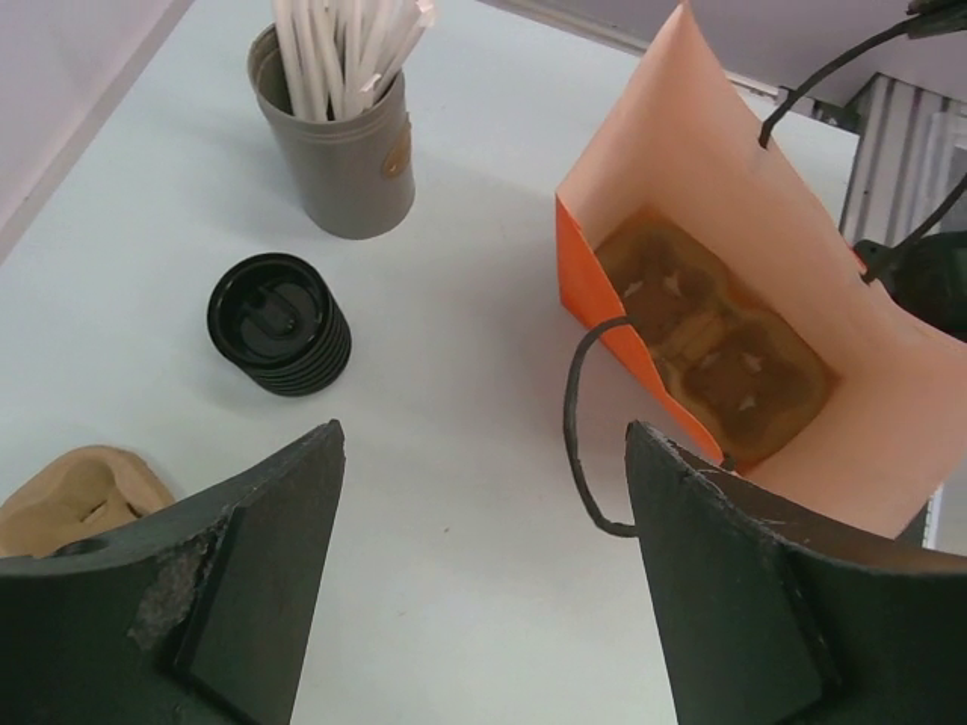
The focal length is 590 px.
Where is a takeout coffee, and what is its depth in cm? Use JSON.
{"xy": [280, 322], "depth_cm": 44.0}
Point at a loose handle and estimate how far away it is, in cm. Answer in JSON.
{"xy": [571, 422], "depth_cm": 50.3}
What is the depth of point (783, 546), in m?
0.072
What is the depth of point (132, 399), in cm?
48.8
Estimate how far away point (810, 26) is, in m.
0.605
